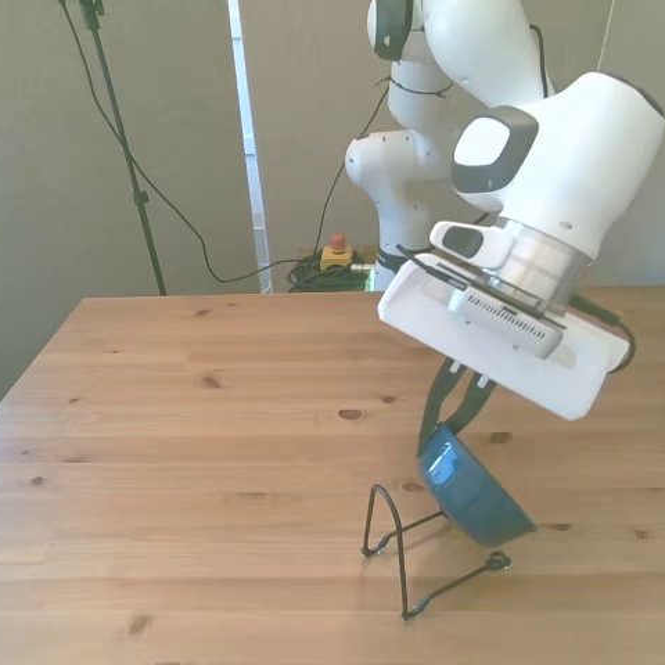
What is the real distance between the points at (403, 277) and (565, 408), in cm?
17.6
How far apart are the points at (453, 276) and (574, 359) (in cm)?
12.1
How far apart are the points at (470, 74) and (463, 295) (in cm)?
30.8
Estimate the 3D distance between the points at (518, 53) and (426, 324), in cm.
34.7
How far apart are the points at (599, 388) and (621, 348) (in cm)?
3.9
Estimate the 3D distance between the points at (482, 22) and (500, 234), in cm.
29.8
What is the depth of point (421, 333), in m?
0.488
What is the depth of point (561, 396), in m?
0.457
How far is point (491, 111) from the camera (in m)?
0.493
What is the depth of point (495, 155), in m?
0.465
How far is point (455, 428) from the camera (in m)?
0.494
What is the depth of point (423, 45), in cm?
76.4
